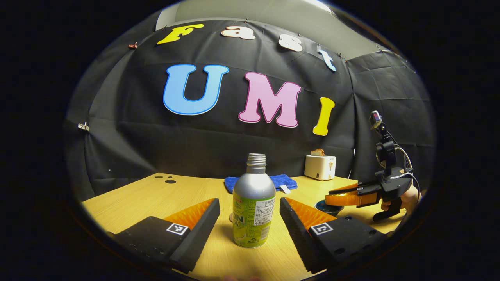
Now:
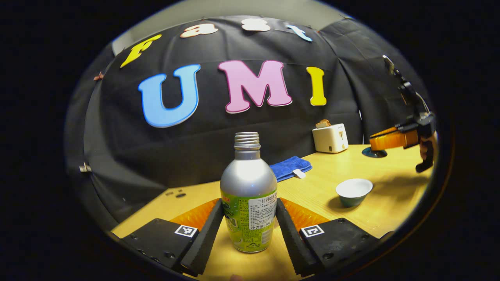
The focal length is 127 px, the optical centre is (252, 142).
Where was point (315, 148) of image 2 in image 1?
[304, 172]
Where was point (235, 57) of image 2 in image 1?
[262, 70]
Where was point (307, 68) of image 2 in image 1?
[321, 97]
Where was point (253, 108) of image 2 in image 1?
[262, 122]
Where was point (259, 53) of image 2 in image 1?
[283, 72]
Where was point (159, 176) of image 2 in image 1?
[153, 158]
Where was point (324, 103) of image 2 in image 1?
[325, 134]
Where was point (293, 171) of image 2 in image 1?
[281, 186]
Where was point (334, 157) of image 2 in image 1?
[319, 183]
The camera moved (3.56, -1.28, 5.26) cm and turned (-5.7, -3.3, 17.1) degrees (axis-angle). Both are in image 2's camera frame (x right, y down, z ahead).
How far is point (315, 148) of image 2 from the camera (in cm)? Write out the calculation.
In image 1: (304, 172)
Lens distortion: too large to triangulate
Depth by eye: about 75.0 cm
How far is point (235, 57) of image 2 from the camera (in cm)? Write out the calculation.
In image 1: (262, 70)
Lens distortion: too large to triangulate
Depth by eye: about 51.6 cm
